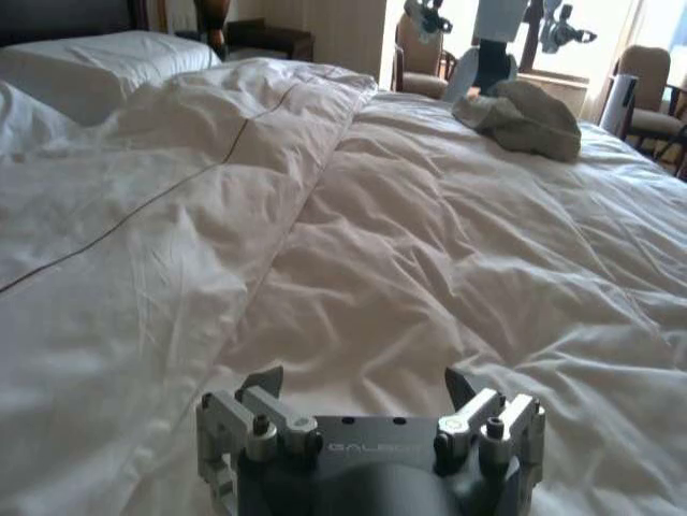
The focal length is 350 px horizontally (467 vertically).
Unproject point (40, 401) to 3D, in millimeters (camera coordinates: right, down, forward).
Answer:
(-227, 76, 259)

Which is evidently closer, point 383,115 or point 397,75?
point 383,115

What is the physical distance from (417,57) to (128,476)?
370.9 cm

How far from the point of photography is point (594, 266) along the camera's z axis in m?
0.62

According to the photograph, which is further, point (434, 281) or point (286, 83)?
point (286, 83)

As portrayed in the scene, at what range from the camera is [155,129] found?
729 millimetres

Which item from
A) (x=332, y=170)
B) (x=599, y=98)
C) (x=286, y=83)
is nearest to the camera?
(x=332, y=170)

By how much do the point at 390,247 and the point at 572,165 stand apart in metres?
0.80

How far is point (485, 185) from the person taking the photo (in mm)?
811

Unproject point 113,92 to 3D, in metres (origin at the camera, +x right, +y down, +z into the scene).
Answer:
(-0.626, -0.343, 0.931)

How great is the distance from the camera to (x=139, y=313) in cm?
34.0

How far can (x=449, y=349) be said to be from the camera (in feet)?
1.44

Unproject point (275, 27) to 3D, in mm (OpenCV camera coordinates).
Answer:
(-645, -1592, 3132)

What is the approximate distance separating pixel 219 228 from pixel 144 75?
2.617ft

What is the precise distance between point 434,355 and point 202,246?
310mm

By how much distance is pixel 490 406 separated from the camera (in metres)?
0.14

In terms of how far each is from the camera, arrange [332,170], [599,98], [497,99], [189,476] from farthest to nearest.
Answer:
[599,98] → [497,99] → [332,170] → [189,476]

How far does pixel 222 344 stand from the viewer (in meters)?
0.41

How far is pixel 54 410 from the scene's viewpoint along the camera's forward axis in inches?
10.36

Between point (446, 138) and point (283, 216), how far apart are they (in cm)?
74.4

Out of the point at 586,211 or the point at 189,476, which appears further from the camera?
the point at 586,211

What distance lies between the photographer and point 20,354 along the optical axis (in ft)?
0.88

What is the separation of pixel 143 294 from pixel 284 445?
0.30 m
